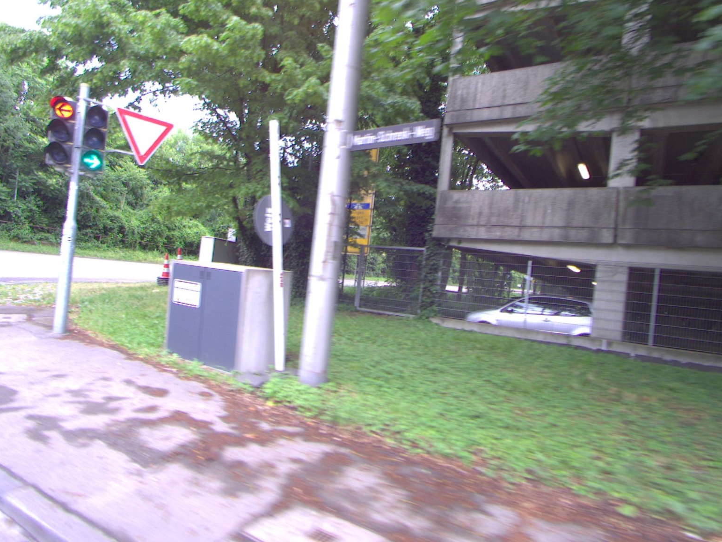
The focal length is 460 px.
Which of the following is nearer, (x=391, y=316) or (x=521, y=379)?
(x=521, y=379)

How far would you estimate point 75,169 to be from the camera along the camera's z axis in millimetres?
6617

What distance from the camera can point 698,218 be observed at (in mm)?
9155

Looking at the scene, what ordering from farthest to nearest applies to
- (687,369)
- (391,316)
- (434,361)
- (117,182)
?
(117,182) → (391,316) → (687,369) → (434,361)

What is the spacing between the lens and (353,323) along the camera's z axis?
9806 millimetres

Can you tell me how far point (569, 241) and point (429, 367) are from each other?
5.70m

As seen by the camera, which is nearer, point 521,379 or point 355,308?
point 521,379

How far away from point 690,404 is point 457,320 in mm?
6163

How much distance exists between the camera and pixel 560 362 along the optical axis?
747 centimetres

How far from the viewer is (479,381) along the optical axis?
19.7 ft

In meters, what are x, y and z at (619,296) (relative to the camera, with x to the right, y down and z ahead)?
(5.54, 0.52, 9.87)

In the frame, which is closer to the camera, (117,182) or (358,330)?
(358,330)

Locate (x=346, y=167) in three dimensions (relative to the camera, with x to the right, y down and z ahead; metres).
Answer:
(-0.16, -1.09, 5.14)

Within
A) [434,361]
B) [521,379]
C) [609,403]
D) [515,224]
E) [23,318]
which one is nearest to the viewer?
[609,403]

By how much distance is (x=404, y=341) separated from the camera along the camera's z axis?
8.59 m

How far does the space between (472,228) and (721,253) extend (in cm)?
497

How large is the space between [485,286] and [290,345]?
10.0 metres

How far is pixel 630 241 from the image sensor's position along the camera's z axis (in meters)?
9.69

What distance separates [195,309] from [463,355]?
4195mm

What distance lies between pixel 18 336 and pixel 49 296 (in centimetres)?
396

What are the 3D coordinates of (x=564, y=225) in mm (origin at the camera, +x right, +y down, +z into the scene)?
(4570, -989, 10424)

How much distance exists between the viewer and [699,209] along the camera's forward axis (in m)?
9.18

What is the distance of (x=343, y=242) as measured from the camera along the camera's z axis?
5186 mm
